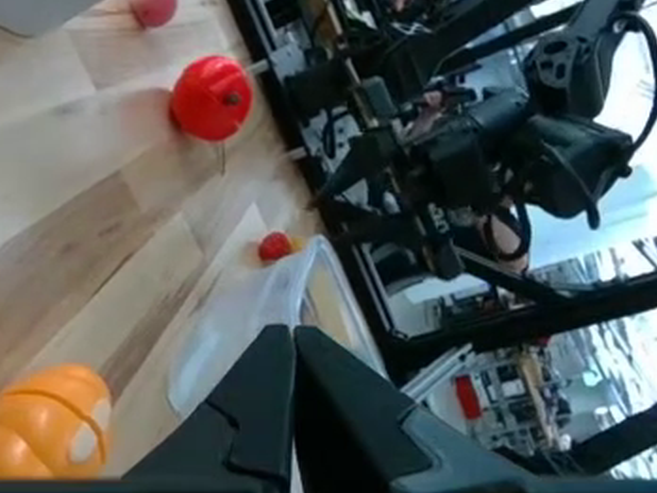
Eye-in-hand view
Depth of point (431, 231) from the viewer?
54.0cm
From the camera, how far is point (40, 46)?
30.2cm
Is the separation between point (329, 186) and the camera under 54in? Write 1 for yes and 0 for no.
1
